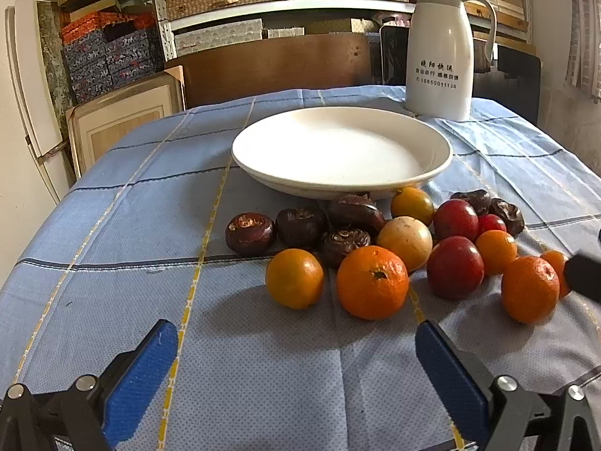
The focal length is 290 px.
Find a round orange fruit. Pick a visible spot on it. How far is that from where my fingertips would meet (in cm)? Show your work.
Where the fingertips would meet: pixel (295, 317), depth ≈ 13.1 cm
Round orange fruit: pixel (371, 277), depth ≈ 15.5 cm
Forward = object depth − fingertip depth = 15.5 − 13.1 = 2.4 cm
Right of the fingertips ≈ 4.2 cm
Down from the fingertips ≈ -1.5 cm
Total distance = √(forward² + right² + down²) = √(2.4² + 4.2² + (-1.5)²) = 5.1 cm
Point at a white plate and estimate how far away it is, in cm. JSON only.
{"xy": [324, 152], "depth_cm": 34.7}
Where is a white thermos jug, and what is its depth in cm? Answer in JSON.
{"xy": [441, 46], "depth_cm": 37.7}
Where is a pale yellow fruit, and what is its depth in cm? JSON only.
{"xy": [407, 237], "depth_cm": 18.6}
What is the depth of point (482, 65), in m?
1.325
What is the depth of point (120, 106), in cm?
102.3
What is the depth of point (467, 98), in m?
0.430
